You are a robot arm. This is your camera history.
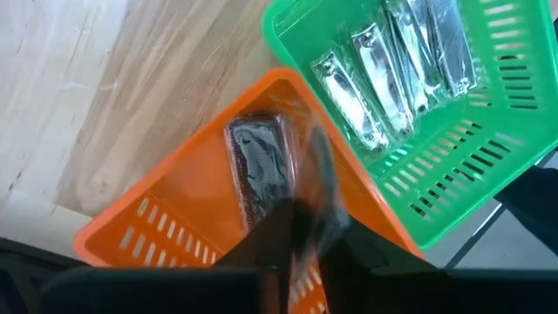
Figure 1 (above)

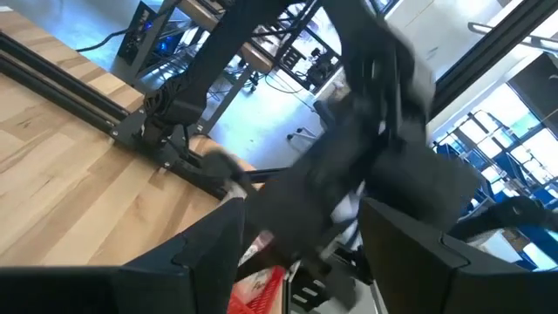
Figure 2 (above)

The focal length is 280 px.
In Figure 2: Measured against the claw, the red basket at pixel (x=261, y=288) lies left.
